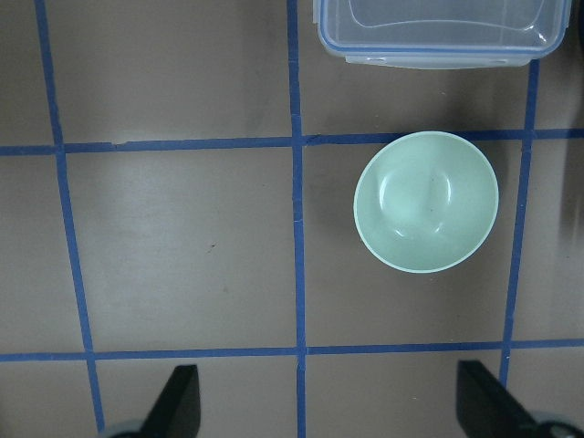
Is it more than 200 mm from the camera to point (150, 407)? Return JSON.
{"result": true}
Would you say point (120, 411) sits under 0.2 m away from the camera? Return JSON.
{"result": false}
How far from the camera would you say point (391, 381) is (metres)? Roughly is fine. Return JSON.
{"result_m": 0.50}
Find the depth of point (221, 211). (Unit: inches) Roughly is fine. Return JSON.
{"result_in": 18}
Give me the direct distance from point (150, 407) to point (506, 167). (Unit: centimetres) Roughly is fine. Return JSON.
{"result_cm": 49}
